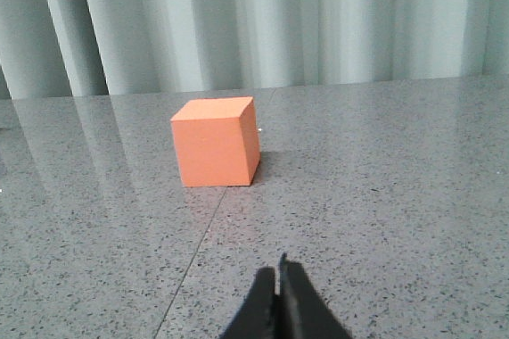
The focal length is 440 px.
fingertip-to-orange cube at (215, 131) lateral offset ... left 5 cm
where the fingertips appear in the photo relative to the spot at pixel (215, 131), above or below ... below
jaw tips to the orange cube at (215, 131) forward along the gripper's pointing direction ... 25 cm
